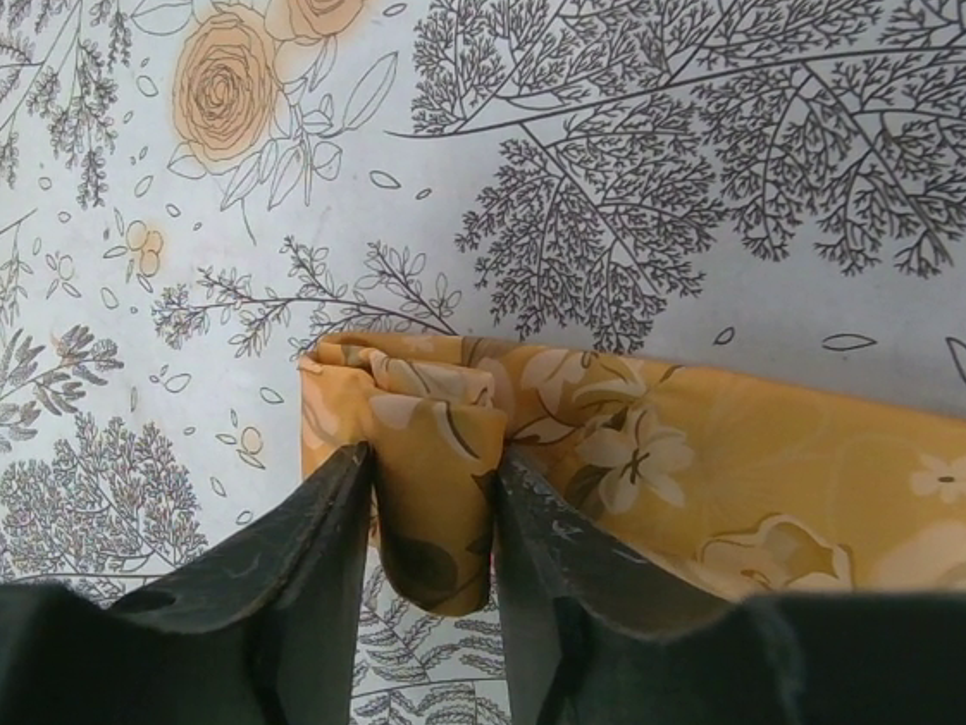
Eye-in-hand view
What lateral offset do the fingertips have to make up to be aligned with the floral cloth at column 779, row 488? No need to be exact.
0.06 metres right.
